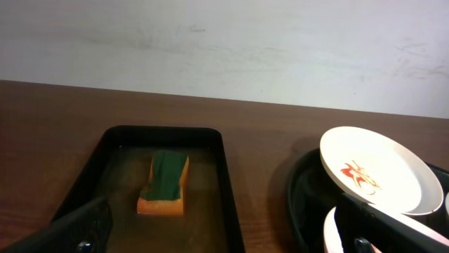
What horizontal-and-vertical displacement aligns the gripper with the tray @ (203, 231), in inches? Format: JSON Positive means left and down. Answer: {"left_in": 1.0, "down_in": 6.2}
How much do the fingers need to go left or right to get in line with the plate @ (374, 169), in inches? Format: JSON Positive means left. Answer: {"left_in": -10.3}
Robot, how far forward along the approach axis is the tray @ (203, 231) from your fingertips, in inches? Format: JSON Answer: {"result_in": 4.6}
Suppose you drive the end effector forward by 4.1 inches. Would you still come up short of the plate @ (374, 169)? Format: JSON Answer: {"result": true}
